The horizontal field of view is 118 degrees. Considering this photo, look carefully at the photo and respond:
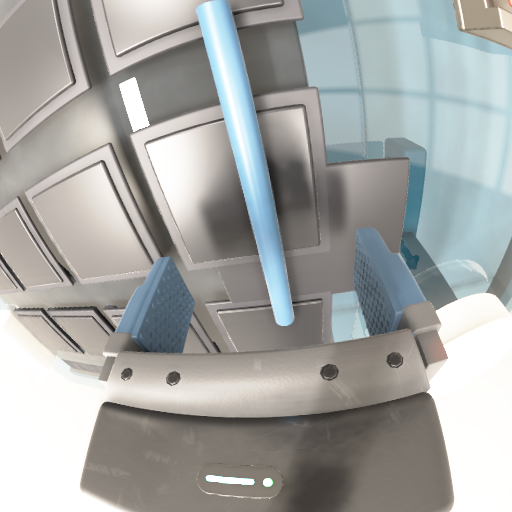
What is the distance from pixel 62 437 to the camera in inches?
29.42

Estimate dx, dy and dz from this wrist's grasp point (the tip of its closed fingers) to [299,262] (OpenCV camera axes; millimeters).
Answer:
(26, -3, 46)

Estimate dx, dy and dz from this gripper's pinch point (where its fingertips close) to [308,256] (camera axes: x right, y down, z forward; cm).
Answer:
(3.2, -0.7, 4.2)

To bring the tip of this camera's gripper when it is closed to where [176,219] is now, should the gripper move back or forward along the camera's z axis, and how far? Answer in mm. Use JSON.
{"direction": "forward", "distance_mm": 23}

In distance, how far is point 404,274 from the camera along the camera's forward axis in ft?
0.270

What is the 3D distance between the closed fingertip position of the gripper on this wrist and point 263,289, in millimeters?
67

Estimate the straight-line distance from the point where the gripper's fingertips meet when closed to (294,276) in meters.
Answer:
0.060

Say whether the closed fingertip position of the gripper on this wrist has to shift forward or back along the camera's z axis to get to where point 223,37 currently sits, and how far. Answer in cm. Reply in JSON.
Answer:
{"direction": "back", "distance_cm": 5.3}

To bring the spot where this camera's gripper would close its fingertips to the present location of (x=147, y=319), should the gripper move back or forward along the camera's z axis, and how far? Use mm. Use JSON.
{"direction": "back", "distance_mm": 35}

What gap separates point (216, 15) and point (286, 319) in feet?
0.665

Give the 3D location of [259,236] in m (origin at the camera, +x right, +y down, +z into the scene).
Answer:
(0.002, -0.012, 0.146)

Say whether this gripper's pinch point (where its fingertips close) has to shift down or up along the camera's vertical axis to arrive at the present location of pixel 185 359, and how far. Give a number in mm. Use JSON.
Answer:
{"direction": "down", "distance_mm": 23}

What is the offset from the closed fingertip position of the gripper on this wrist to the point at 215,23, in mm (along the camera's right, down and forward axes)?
(-23, -109, -57)

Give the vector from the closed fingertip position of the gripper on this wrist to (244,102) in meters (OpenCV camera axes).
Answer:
(-0.011, -0.078, -0.032)

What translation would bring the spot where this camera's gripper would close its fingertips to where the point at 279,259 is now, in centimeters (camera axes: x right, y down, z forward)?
(1.0, -0.5, 2.6)

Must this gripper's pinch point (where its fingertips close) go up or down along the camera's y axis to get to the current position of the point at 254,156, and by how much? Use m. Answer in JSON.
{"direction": "up", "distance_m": 0.057}

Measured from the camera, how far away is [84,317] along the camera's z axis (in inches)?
9.43

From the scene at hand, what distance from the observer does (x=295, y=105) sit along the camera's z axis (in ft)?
0.359
